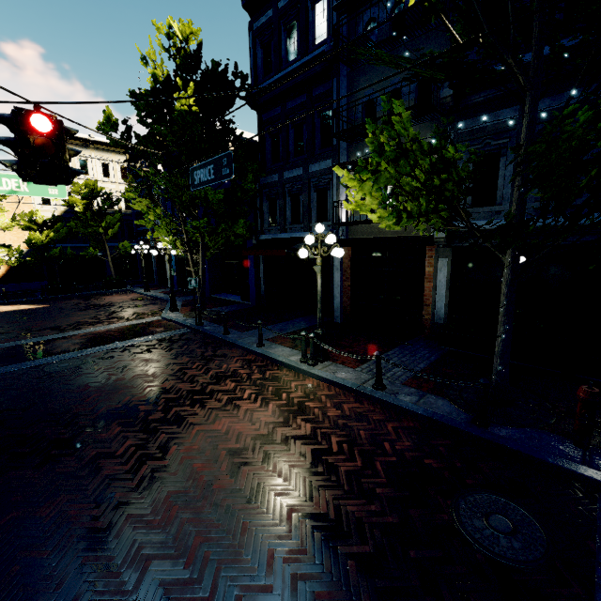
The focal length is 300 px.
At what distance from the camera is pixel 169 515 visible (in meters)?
3.78

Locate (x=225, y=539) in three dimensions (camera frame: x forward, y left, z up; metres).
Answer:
(3.46, 0.86, -2.75)

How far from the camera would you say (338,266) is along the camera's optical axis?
1205cm

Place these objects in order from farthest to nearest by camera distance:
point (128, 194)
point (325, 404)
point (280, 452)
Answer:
1. point (128, 194)
2. point (325, 404)
3. point (280, 452)

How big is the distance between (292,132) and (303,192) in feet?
9.93

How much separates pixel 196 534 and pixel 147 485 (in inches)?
48.3

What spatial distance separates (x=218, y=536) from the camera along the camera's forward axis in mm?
3492

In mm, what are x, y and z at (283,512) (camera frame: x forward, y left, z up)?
(3793, 219, -2673)

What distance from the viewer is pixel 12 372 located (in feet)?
27.5

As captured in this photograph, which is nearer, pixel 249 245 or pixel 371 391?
pixel 371 391

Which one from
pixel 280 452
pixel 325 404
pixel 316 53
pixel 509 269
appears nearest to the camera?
pixel 280 452

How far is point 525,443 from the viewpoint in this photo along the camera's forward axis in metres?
4.76

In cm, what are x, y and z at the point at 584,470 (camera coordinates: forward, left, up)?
(416, -393, -236)

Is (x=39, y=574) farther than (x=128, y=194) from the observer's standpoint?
No

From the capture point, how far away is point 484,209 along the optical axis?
845 cm

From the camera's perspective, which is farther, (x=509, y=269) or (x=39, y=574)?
(x=509, y=269)

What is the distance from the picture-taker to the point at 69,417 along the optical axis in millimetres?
6051

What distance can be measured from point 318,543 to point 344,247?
32.6 feet

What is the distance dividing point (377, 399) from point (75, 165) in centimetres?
3433

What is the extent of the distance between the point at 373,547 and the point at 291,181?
13.1 m

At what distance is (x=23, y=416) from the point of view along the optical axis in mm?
6113

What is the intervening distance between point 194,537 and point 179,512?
465mm

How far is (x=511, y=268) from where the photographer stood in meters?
5.45
